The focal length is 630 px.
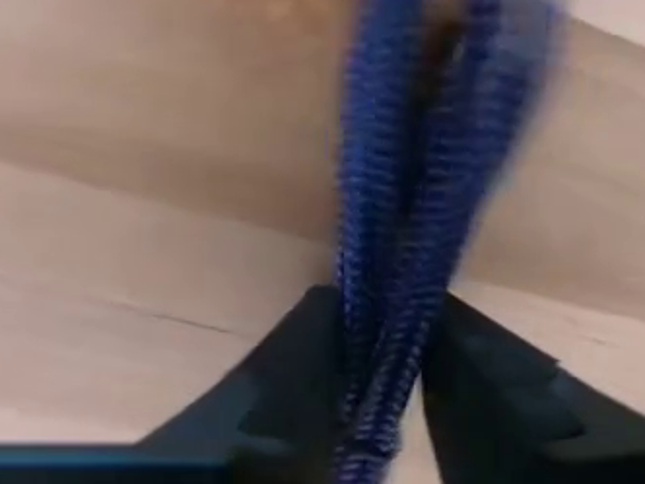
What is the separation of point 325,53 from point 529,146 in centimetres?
3.6

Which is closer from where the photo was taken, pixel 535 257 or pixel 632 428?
pixel 632 428

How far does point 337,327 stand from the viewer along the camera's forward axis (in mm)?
93

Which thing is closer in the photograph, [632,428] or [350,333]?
[632,428]

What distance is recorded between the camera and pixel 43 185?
3.56 inches

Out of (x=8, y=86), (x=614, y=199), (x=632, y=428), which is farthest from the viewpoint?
(x=614, y=199)

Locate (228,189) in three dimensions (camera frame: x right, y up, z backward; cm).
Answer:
(-1.4, 0.8, -9.5)

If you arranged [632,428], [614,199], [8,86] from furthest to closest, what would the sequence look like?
1. [614,199]
2. [8,86]
3. [632,428]

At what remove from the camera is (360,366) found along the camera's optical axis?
0.322 feet

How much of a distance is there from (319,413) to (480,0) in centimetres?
5.7

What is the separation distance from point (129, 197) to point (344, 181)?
0.105 feet

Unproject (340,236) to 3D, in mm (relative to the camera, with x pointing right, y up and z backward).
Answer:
(3, 1, -95)

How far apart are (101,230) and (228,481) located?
0.220 feet

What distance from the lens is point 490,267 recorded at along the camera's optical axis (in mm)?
110

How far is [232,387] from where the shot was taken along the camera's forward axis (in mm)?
70

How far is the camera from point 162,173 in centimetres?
9.2

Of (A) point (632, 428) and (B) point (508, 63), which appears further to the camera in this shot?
(B) point (508, 63)

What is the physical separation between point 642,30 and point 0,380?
4.55 inches

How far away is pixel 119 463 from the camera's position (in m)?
0.036

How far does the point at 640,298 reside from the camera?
4.66 inches

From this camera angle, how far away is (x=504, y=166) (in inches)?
3.78

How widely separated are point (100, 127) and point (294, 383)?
0.149ft

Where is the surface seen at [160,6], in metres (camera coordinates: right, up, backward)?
(-0.021, 0.031, -0.081)
